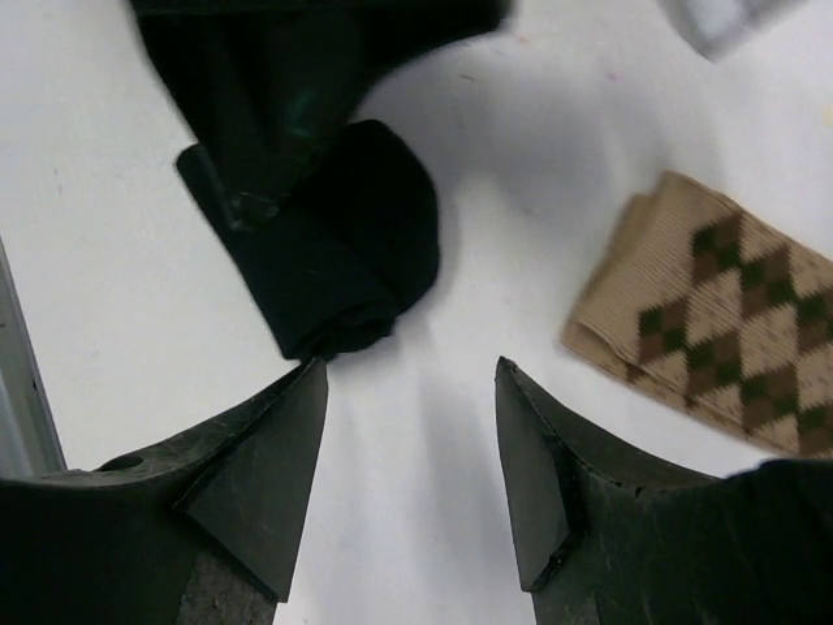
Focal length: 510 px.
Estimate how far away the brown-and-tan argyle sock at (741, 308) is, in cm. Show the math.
Real size ≈ 8.4 cm
Edge pixels: (687, 412), (781, 233)
Size in the image = sqrt((781 - 687)^2 + (412 - 233)^2) = 202 px
Depth = focal length * real size / size in the image = 510 * 8.4 / 202 = 21.2 cm
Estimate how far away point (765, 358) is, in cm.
21.4
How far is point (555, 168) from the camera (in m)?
0.22
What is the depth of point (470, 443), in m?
0.23
